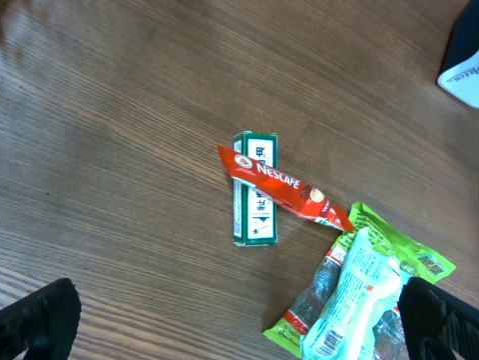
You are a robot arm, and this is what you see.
(1) The red sachet @ <292, 194> width?
Solution: 0.026 m
